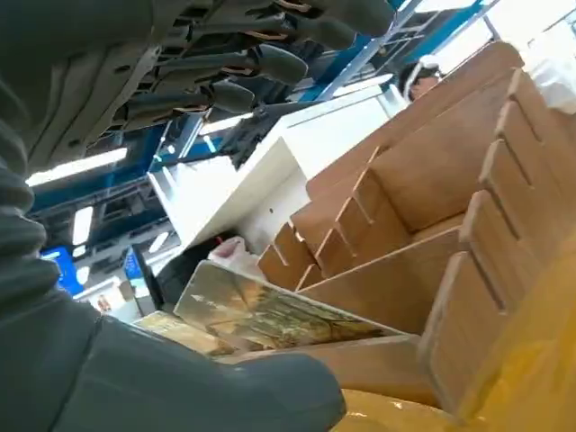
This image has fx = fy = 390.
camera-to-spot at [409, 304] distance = 13.5cm
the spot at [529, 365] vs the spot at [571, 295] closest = the spot at [529, 365]
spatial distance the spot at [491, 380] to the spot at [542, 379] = 2.0cm
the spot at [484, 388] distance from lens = 9.0cm
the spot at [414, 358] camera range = 9.4cm
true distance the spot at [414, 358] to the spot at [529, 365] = 3.5cm
